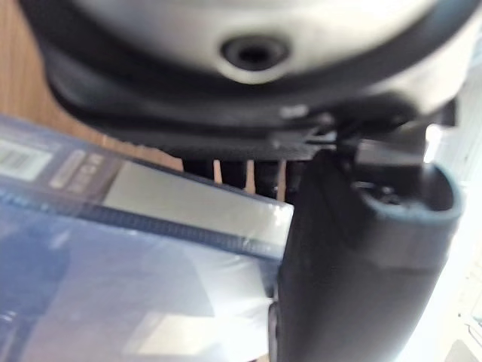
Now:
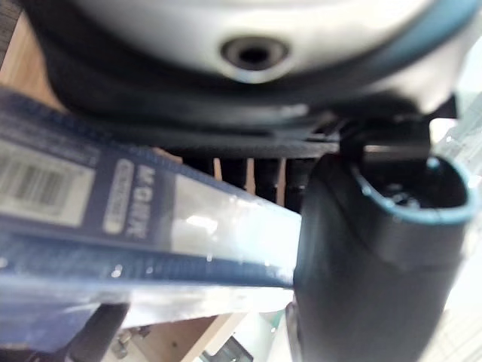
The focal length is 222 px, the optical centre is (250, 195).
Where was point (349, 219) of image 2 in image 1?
on the gripper
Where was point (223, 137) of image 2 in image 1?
on the gripper
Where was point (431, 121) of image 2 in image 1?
on the gripper
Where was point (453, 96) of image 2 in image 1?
on the gripper
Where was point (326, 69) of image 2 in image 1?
on the gripper
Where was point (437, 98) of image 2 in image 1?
on the gripper
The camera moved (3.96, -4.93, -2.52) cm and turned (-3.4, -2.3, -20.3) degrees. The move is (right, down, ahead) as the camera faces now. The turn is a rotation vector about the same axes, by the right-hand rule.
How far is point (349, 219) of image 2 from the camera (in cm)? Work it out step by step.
In image 1: it moves with the camera, so can't triangulate
Depth by eye ≈ 4.9 cm
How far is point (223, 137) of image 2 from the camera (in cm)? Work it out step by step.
In image 1: it moves with the camera, so can't triangulate
Depth by eye ≈ 6.0 cm
